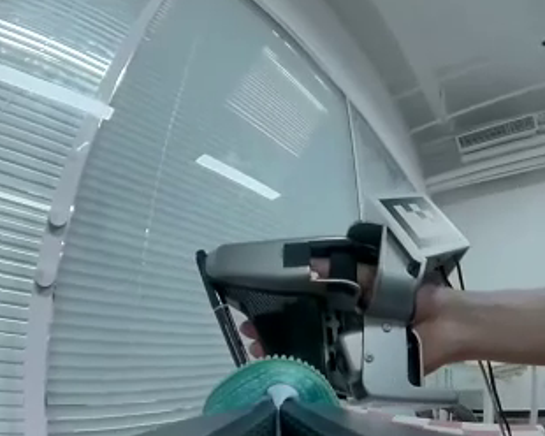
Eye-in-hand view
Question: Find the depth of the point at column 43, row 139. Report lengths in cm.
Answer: The point at column 43, row 139 sits about 39.3 cm away.

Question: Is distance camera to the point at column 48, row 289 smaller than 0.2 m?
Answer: Nope.

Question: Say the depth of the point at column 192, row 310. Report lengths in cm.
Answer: Depth: 52.4 cm.

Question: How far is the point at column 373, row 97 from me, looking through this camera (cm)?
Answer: Depth: 202.1 cm.

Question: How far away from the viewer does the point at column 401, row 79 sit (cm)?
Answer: Roughly 242.4 cm.

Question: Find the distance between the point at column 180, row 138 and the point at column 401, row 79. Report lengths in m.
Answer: Roughly 2.626 m.

